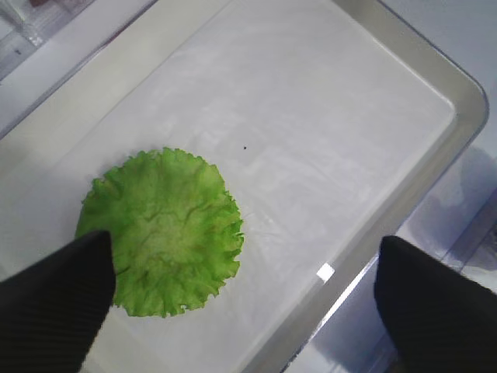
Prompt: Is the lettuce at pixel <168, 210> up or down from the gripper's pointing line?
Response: down

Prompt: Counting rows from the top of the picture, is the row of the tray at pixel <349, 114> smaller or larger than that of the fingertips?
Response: smaller

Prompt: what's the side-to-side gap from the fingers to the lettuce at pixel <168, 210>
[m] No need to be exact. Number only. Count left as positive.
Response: +0.06

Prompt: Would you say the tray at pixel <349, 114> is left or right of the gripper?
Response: right

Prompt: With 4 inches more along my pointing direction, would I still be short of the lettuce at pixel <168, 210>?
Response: yes

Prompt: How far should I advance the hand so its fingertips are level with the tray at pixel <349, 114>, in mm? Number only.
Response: 203

